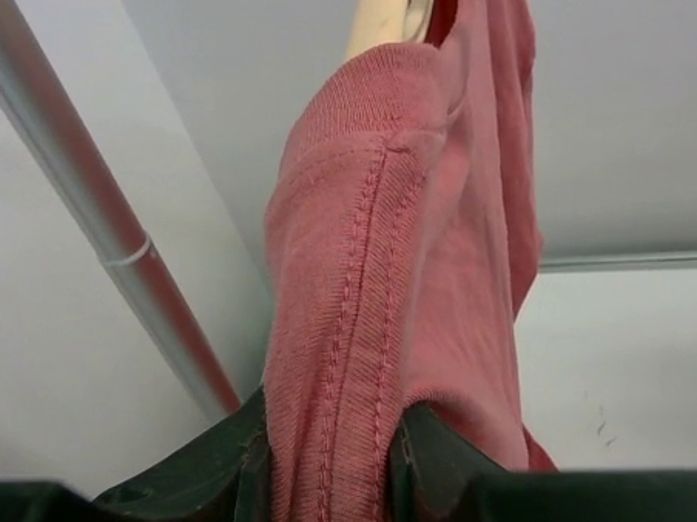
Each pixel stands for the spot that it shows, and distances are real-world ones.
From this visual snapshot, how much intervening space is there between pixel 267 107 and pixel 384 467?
673mm

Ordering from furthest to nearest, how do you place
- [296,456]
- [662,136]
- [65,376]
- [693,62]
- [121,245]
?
[662,136]
[693,62]
[65,376]
[121,245]
[296,456]

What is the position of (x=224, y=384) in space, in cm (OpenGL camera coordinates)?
(-6.1, -6.1, -29.8)

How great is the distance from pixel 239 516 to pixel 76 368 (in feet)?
1.749

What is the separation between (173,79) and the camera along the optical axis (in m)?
0.716

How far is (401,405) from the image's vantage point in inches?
3.92

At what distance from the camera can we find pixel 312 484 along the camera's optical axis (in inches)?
3.53

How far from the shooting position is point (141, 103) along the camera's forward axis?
672 millimetres

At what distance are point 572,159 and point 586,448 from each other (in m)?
0.324

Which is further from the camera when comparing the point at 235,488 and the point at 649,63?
the point at 649,63

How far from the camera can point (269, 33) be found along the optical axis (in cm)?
65.5

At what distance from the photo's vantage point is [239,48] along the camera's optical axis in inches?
26.56

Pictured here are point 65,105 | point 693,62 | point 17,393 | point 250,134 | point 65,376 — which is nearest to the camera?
point 65,105

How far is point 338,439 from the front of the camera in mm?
91

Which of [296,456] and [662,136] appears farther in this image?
[662,136]

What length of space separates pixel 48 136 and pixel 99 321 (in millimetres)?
430

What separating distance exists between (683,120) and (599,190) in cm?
11.7

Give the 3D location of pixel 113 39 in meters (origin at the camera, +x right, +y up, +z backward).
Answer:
(-0.239, 0.225, -0.635)

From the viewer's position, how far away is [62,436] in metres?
0.518

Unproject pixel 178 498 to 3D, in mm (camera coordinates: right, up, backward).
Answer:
(-20, -28, -69)

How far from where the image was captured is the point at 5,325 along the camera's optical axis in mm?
474

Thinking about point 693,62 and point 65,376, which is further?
point 693,62

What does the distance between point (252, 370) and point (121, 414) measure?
0.287 m
